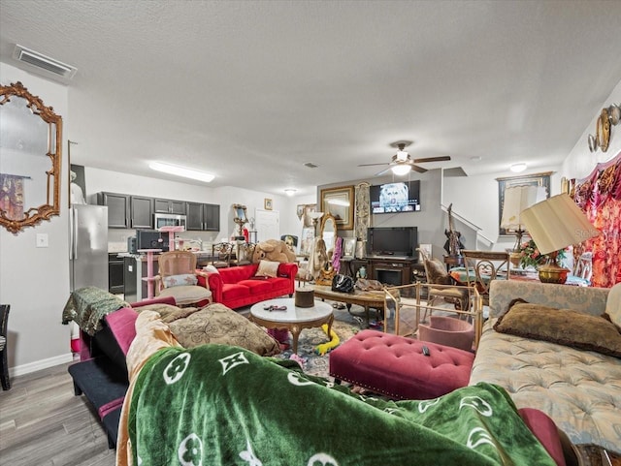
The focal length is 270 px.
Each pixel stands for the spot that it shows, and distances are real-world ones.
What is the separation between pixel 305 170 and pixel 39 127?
3992mm

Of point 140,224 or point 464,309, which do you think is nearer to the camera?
point 464,309

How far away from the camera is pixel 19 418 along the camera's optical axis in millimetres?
1747

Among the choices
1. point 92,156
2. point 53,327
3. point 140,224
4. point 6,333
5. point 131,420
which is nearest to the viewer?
point 131,420

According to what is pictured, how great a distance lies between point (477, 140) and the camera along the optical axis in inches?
149

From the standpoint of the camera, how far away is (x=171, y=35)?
1.82 metres

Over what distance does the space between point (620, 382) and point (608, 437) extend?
485 mm

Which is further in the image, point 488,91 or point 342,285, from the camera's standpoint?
point 342,285

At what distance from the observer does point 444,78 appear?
2.30 m

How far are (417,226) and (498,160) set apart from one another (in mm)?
1827

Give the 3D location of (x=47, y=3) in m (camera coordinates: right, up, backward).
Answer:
(-1.52, 1.33, -1.58)

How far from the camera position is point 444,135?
3.56 meters

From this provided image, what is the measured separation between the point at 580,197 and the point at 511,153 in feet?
4.72

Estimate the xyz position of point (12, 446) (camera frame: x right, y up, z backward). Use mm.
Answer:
(-1671, -1196, -1532)

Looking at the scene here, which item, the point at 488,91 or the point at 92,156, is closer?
the point at 488,91

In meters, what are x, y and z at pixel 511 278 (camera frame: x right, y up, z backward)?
(2.33, -0.53, -3.17)

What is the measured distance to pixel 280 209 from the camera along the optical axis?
945 cm

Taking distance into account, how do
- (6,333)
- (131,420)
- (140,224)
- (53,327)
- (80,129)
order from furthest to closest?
(140,224)
(80,129)
(53,327)
(6,333)
(131,420)

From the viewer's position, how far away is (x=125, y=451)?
29.3 inches

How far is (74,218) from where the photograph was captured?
3.74 metres

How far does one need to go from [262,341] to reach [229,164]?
13.2 feet

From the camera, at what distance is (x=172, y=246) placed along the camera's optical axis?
169 inches

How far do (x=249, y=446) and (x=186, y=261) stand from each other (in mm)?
3697
